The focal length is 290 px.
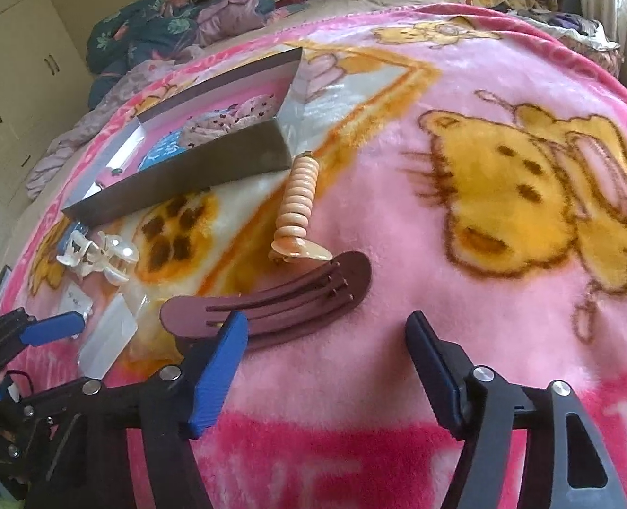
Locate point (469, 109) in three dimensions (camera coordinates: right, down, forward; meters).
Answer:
(0.127, -0.118, 0.192)

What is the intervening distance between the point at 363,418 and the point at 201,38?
4.895 ft

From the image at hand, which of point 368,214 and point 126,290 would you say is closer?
point 368,214

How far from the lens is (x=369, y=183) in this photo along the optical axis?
0.565 feet

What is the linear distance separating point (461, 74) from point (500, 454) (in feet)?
1.039

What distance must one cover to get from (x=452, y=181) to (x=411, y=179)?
25 millimetres

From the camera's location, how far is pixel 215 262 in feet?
0.599

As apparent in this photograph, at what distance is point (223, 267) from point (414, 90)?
0.743ft

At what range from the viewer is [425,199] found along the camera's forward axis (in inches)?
6.05

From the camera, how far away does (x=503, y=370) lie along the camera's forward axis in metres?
0.096

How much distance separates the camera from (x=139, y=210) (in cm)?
24.6

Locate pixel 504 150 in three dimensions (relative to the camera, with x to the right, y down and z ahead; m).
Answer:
(0.129, -0.070, 0.157)

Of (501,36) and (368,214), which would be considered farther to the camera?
(501,36)

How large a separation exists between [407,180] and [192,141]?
168 mm

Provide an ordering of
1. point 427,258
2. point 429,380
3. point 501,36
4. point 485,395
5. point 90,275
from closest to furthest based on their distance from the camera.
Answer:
1. point 485,395
2. point 429,380
3. point 427,258
4. point 90,275
5. point 501,36

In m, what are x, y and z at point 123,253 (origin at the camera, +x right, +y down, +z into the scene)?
(-0.150, 0.001, 0.193)

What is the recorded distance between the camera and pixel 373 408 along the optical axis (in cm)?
10.5

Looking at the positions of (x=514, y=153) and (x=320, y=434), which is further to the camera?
(x=514, y=153)

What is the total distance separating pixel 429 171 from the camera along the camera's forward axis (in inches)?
6.44

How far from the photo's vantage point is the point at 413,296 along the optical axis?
0.416ft

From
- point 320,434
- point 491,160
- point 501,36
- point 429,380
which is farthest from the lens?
point 501,36

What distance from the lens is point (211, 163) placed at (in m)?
0.206

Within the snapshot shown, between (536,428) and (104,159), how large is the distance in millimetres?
497
